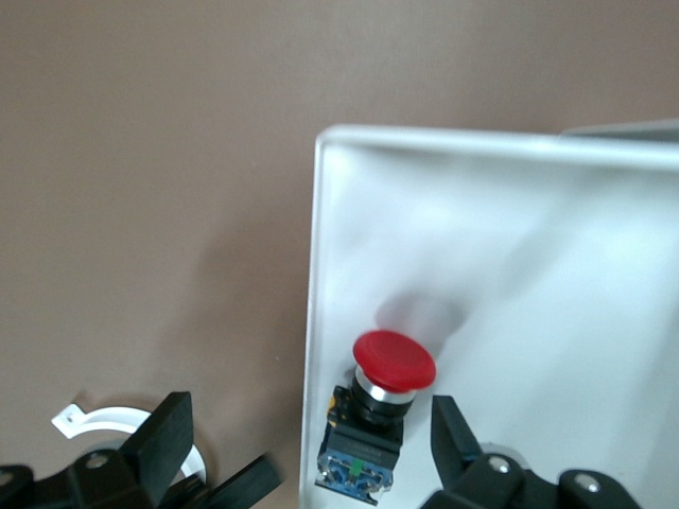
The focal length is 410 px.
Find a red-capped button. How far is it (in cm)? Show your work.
Pixel: (395, 361)
Edge pixels: (355, 343), (432, 381)
Span in pixels = √((432 − 355)² + (381 − 343)²) = 86 px
Physical span ≈ 3.8 cm
Distance = focal length × physical span ÷ span in pixels = 410 × 3.8 ÷ 86 = 18.1 cm
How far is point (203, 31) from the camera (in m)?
0.308
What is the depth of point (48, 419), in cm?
43.2
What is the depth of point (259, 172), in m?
0.334
